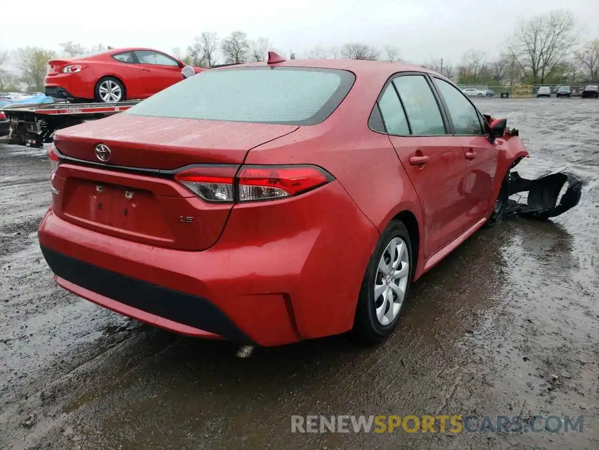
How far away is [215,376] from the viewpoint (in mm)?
2617

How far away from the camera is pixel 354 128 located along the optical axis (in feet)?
8.42

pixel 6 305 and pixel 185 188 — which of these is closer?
pixel 185 188

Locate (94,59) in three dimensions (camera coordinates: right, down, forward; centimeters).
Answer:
(-417, -336, 975)

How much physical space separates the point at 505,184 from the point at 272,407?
4.02 meters

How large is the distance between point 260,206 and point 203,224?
10.5 inches

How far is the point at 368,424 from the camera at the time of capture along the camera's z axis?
2281 millimetres

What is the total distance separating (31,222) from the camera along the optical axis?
213 inches

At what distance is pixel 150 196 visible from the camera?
7.26 ft

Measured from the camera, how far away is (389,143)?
2.77 m

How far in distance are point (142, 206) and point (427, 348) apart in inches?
73.0

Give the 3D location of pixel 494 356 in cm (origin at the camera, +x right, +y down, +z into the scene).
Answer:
(116, 78, 284)

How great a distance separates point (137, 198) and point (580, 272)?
368cm

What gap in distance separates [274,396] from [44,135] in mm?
9522

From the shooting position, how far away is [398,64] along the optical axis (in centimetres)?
350

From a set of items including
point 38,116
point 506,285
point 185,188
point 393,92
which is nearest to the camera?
point 185,188

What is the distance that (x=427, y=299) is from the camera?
3578mm

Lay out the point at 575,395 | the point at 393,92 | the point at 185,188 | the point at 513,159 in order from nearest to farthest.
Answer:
the point at 185,188 → the point at 575,395 → the point at 393,92 → the point at 513,159

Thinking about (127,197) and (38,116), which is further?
(38,116)

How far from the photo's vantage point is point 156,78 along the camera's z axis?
10.7 metres

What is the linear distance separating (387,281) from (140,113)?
1.83 m

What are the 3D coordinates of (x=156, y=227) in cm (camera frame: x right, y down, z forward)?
(-67, 1, 223)

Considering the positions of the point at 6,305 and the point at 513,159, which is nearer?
the point at 6,305
